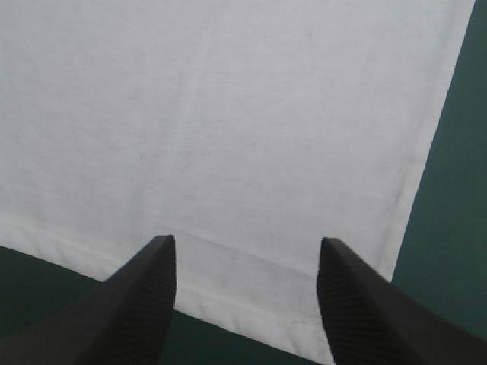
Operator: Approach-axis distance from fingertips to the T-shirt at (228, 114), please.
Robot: 15.8cm
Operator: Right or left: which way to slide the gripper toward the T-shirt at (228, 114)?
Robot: left
